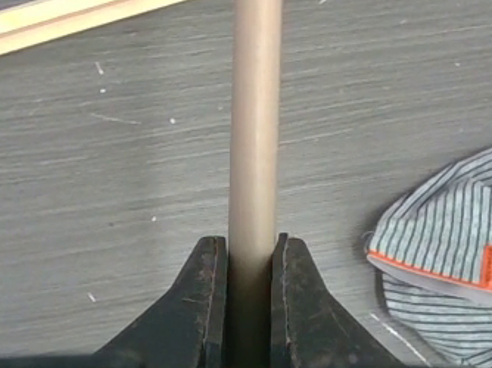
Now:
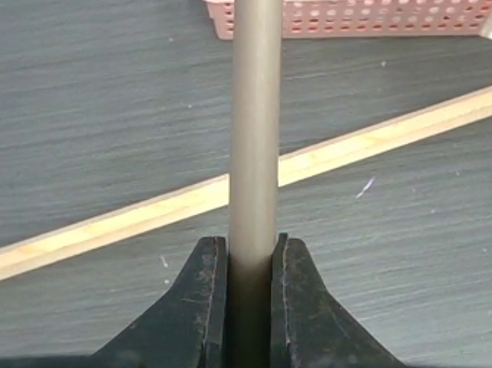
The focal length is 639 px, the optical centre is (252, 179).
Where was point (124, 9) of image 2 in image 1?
out of view
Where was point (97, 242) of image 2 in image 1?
[19, 40]
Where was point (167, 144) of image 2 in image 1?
out of view
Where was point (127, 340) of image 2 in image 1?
on the gripper
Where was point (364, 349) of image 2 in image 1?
on the gripper
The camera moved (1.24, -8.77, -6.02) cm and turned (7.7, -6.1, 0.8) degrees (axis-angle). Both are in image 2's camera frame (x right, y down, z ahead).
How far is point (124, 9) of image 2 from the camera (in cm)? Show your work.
Match in image 1: out of view, so can't triangulate
Depth by eye ≈ 62.4 cm
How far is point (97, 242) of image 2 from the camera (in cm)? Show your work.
Match in image 1: (19, 40)
Lens distortion: small
With the camera's turn undone = (19, 40) rotated by (-7.7, 6.1, -0.8) degrees = (96, 134)
Shift in y = 134 - 242 = -108 px
Pixels from centre = 134 - 179 = -45 px
Depth = (focal length · move down - pixels from centre · move ahead) / shift = (639 · (-8.77) - (-45) · (-6.02)) / (-108) = (-5604.03 - 270.9) / (-108) = -5874.93 / (-108) = 54.4 cm
